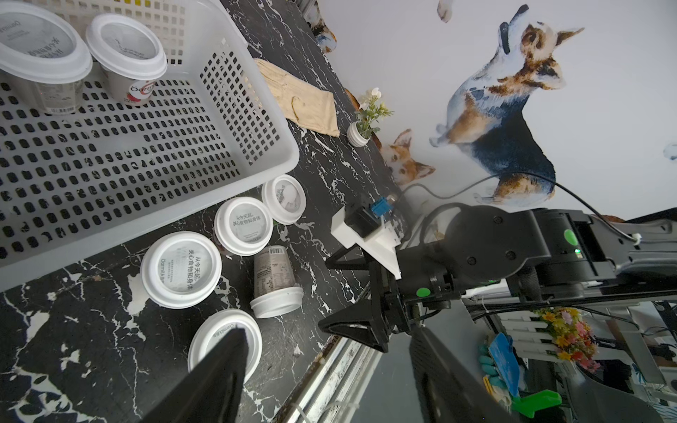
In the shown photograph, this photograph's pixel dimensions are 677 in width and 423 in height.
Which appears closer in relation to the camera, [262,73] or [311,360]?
[311,360]

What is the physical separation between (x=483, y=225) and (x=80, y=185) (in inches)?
16.45

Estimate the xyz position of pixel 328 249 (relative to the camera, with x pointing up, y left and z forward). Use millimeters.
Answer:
(-79, 5, 465)

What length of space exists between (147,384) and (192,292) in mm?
110

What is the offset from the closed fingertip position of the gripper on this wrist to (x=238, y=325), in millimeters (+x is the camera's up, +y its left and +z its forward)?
(-71, 100, 161)

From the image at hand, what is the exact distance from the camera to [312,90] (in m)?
0.594

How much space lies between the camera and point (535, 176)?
57.6 centimetres

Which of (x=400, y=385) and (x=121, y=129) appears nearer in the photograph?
(x=121, y=129)

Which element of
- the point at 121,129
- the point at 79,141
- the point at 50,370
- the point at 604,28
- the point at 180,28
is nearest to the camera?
the point at 50,370

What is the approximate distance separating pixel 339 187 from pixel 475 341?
0.607 metres

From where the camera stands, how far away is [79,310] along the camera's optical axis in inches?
9.16

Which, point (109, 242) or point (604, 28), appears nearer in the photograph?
point (109, 242)

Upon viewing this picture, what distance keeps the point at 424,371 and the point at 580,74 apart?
0.680 metres

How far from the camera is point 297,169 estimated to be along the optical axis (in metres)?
0.481

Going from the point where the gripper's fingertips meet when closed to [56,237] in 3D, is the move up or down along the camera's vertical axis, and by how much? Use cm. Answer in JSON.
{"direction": "up", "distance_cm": 2.2}

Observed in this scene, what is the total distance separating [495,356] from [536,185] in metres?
0.461

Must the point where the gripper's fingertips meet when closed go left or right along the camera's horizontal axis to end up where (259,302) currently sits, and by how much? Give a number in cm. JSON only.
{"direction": "left", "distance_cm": 9.1}

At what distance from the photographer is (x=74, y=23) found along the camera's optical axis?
0.827 feet

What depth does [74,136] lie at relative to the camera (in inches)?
10.74

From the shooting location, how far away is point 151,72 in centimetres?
27.6

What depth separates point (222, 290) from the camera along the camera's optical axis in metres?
0.320

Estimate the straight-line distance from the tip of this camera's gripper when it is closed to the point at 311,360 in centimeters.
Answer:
32.6

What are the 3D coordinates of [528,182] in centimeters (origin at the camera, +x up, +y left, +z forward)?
(5.5, -49.2, 58.9)

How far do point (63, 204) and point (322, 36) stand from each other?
759 millimetres

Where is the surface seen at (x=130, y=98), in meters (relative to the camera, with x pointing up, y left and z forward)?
(0.130, 0.257, 0.303)

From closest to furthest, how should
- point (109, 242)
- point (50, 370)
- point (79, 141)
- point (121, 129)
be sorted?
1. point (109, 242)
2. point (50, 370)
3. point (79, 141)
4. point (121, 129)

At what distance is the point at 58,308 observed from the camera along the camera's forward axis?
8.85 inches
